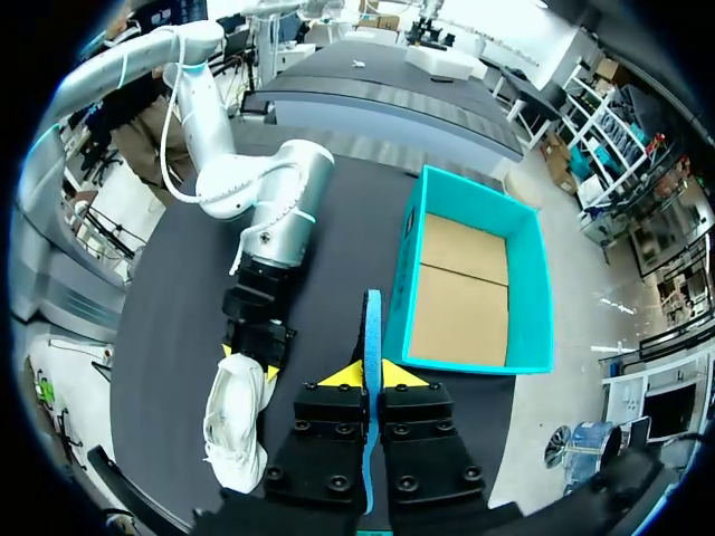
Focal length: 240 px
The depth of the surface at column 513, row 450 is 1.04 metres.
Ranking the surface at column 423, row 86 and the surface at column 496, row 414 by depth, the farther comes out as the surface at column 423, row 86.
Of the surface at column 556, row 355 and the surface at column 378, row 133, the one farther from the camera is the surface at column 556, row 355.
The surface at column 463, row 391 lies at roughly 0.41 metres from the camera.
The distance between the lens and the surface at column 485, row 389 is 0.42 metres.
